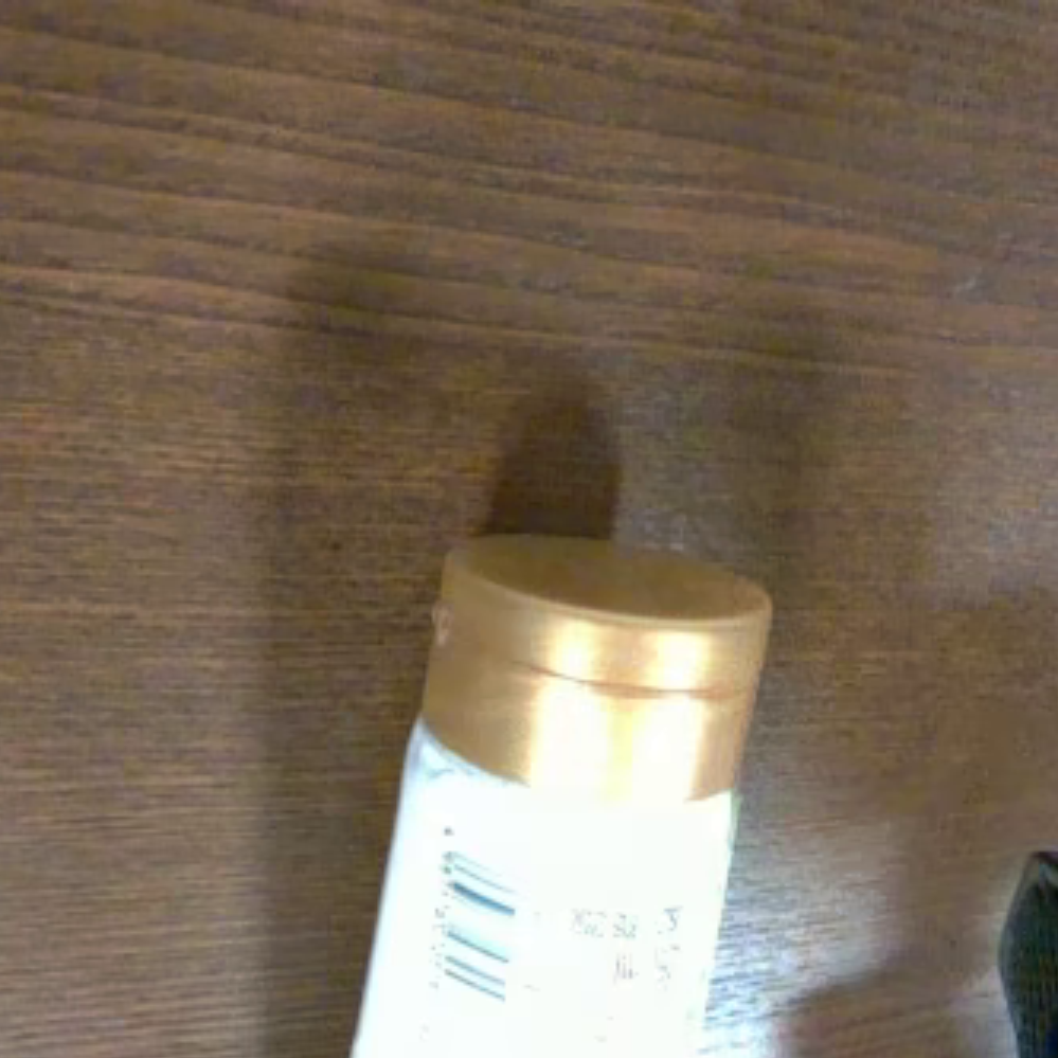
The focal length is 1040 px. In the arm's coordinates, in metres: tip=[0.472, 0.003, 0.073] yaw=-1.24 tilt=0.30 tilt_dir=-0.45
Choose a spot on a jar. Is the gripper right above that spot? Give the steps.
Jar: pixel (538, 983)
Going straight down, the gripper lands at: (323, 660)
Gap right in the picture: about 0.025 m
Gap up in the picture: about -0.034 m
Picture right, in the arm's axes = (cos(yaw), sin(yaw)) = (cos(-1.24), sin(-1.24)) = (0.325, -0.946)
Picture up, in the arm's axes = (-sin(yaw), cos(yaw)) = (0.946, 0.325)
Move = gap right * picture right + gap up * picture up = 0.025 * (0.325, -0.946) + (-0.034) * (0.946, 0.325) = (-0.024, -0.035) m
Goal = tip + move = (0.472, 0.003) + (-0.024, -0.035) = (0.448, -0.032) m
Length of the move = sqrt((-0.024)^2 + (-0.035)^2) = 0.042 m
Lined up (within 0.02 m)? 0.042 >= 0.02, so no
